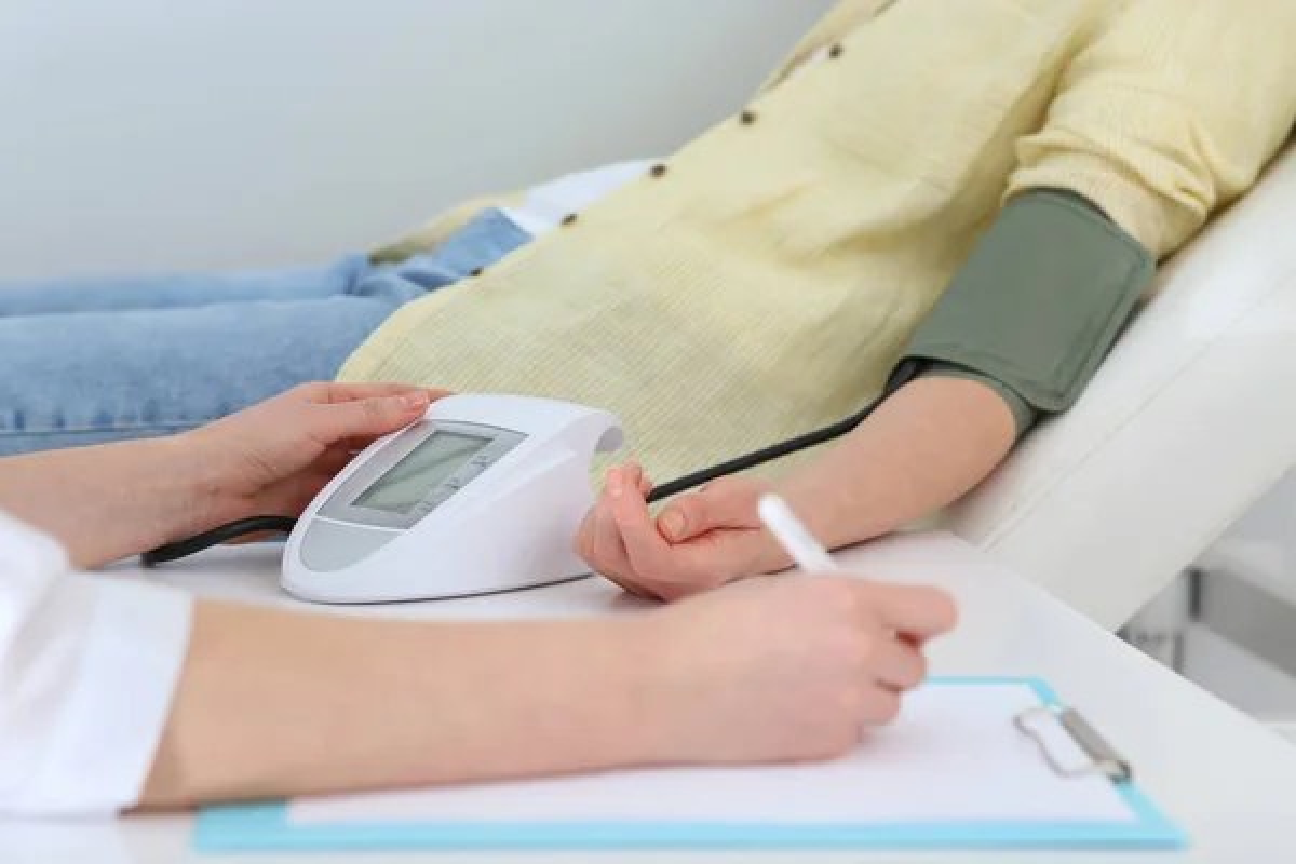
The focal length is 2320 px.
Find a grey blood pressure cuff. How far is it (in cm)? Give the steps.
Position in the image: (1035, 303)
Edge pixels: (964, 376), (1113, 223)
Span in pixels = sqrt((1113 - 964)^2 + (376 - 223)^2) = 214 px
Real span ≈ 11.3 cm
Depth = focal length * real span / span in pixels = 2320 * 11.3 / 214 = 122.5 cm
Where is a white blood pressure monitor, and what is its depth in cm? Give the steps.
Position in the image: (452, 504)
Edge pixels: (284, 573), (621, 439)
Span in pixels = sqrt((621 - 284)^2 + (573 - 439)^2) = 363 px
Real span ≈ 16.5 cm
Depth = focal length * real span / span in pixels = 2320 * 16.5 / 363 = 105.5 cm
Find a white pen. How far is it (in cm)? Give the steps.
Position in the image: (793, 536)
Edge pixels: (761, 497), (828, 571)
Span in pixels = sqrt((828 - 761)^2 + (571 - 497)^2) = 100 px
Real span ≈ 3.4 cm
Depth = focal length * real span / span in pixels = 2320 * 3.4 / 100 = 78.9 cm
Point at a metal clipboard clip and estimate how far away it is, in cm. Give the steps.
Position in the image: (1078, 737)
Edge pixels: (1022, 711), (1132, 776)
Span in pixels = sqrt((1132 - 1022)^2 + (776 - 711)^2) = 128 px
Real span ≈ 4.3 cm
Depth = focal length * real span / span in pixels = 2320 * 4.3 / 128 = 77.9 cm
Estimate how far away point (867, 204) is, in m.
1.370
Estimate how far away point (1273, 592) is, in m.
1.671
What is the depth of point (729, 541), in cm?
104.6
